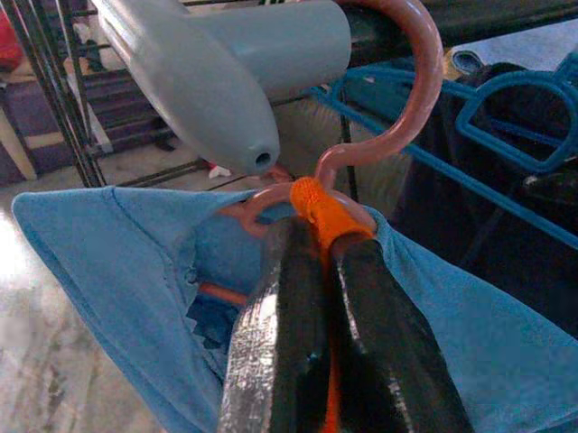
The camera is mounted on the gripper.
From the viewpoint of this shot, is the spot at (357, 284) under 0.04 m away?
No
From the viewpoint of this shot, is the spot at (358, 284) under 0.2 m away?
Yes
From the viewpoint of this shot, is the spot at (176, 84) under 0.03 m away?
No
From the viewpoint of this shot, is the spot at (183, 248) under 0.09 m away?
No
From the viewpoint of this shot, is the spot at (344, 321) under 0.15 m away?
Yes
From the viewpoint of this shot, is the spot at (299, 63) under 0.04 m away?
No
